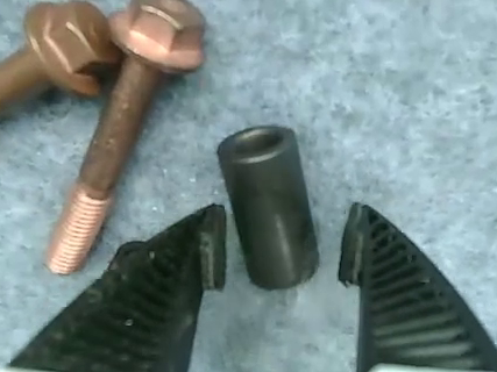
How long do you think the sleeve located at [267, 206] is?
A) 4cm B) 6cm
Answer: A
